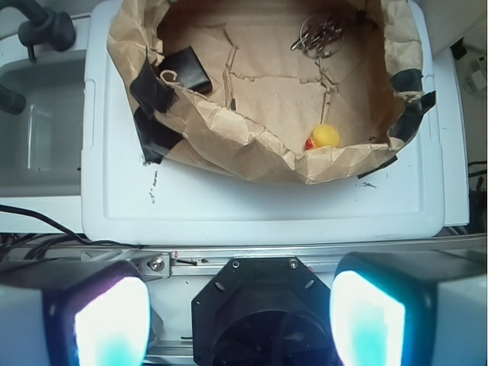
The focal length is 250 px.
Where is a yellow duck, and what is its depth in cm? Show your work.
Location: (324, 136)
Opposite edges: (311, 137), (339, 134)
Span in pixels = √((339 − 311)² + (137 − 134)²) = 28 px
Physical span ≈ 3.2 cm
Distance from the camera = focal length × physical span ÷ span in pixels = 250 × 3.2 ÷ 28 = 28.6 cm
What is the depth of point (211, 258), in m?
0.272
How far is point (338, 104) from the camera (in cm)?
28.2
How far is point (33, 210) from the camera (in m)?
0.275
